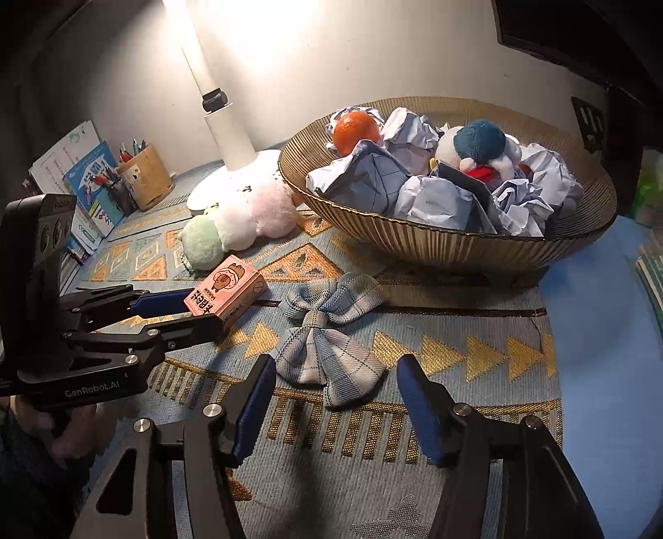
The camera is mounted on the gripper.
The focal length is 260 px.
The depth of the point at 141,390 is 9.2 centimeters.
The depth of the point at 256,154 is 33.8 centimeters.
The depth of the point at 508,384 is 10.9 centimeters.
